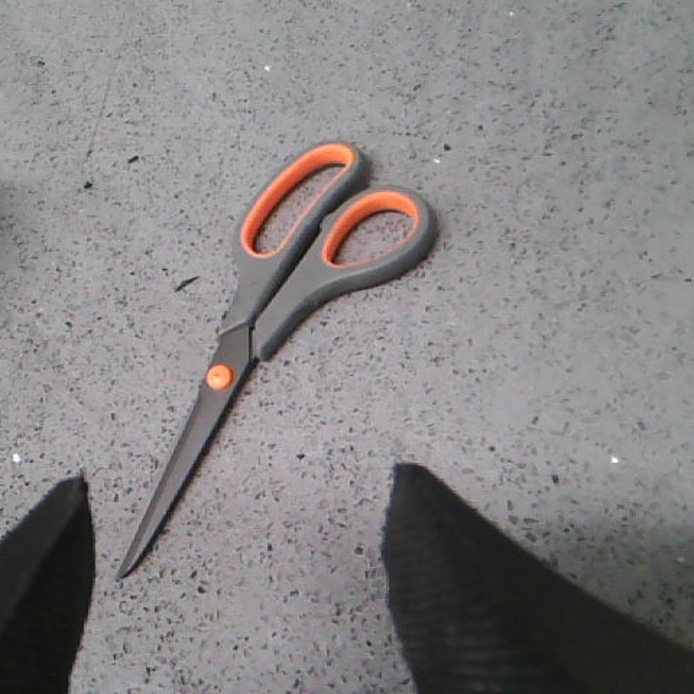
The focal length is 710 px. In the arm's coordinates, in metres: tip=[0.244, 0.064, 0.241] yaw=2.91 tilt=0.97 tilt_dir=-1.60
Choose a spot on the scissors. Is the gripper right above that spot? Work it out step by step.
Scissors: pixel (273, 289)
Spot straight below the gripper: (369, 652)
Error right in the picture ≈ -0.019 m
Error up in the picture ≈ 0.135 m
Picture right, in the arm's axes = (cos(yaw), sin(yaw)) = (cos(2.91), sin(2.91)) = (-0.973, 0.230)
Picture up, in the arm's axes = (-sin(yaw), cos(yaw)) = (-0.230, -0.973)
Move = error right * picture right + error up * picture up = -0.019 * (-0.973, 0.230) + 0.135 * (-0.230, -0.973) = (-0.013, -0.136) m
New position = tip + move = (0.244, 0.064) + (-0.013, -0.136) = (0.231, -0.072) m
Distance to move = sqrt((-0.013)^2 + (-0.136)^2) = 0.137 m
Lined up (within 0.02 m)? 0.137 >= 0.02, so no
